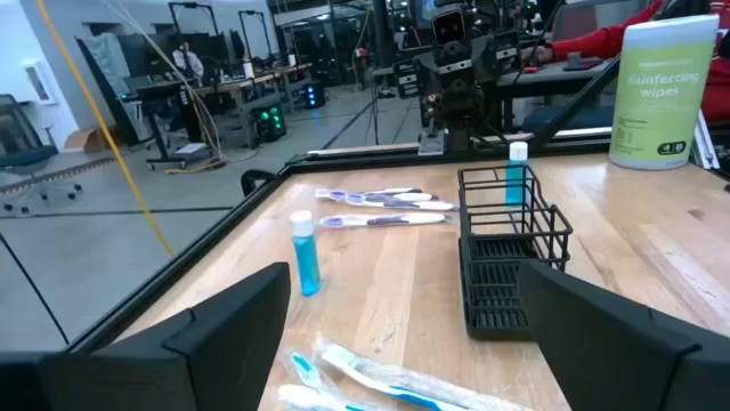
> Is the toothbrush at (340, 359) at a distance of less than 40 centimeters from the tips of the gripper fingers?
Yep
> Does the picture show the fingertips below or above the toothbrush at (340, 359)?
In the picture, the fingertips are above the toothbrush at (340, 359).
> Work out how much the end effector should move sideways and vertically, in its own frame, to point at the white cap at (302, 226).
Move 7.9 centimeters left and 9.2 centimeters down.
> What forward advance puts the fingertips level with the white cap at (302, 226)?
25.7 centimeters in the pointing direction.
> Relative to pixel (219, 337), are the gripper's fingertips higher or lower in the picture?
The gripper's fingertips are higher in the picture.
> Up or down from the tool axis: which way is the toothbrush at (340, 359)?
Go down.
